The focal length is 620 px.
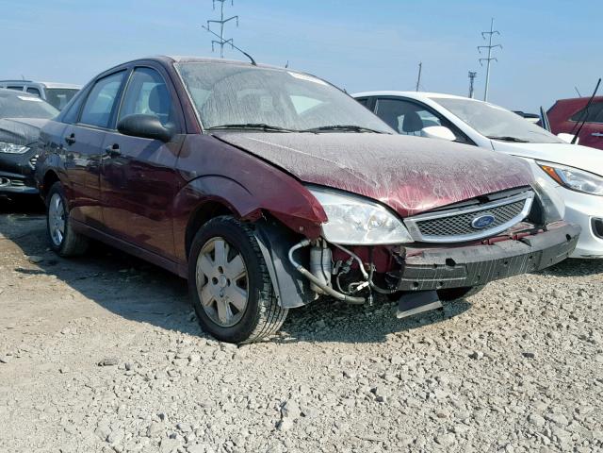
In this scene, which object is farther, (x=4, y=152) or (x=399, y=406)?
(x=4, y=152)

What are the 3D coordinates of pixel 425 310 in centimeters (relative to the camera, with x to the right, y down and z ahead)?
(63, 43, 320)

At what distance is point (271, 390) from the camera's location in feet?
9.46

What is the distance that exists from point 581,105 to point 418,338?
7026mm

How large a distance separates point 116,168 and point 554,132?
7.05 metres

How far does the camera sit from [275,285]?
9.91 ft

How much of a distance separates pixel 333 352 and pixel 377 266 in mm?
602

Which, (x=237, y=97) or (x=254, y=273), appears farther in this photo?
(x=237, y=97)

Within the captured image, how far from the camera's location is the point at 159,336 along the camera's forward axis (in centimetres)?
354

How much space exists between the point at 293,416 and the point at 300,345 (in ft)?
2.48

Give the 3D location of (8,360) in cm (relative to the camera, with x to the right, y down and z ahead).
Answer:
(-152, 70, 323)

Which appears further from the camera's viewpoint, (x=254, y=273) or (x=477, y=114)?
(x=477, y=114)

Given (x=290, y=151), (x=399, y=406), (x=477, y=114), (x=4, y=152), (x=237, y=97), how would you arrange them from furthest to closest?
(x=4, y=152) → (x=477, y=114) → (x=237, y=97) → (x=290, y=151) → (x=399, y=406)

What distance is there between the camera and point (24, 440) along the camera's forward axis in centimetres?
248

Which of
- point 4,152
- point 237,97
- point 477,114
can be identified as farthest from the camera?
point 4,152

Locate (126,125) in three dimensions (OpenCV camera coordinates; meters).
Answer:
(-1.06, -0.61, 3.80)

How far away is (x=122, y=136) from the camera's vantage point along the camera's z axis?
438 centimetres

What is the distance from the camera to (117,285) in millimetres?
4676

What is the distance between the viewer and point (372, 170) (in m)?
3.14

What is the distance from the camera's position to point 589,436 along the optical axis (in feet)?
8.27

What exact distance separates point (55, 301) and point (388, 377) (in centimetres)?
243

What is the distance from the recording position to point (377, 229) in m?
2.96

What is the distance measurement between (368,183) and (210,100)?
140 cm
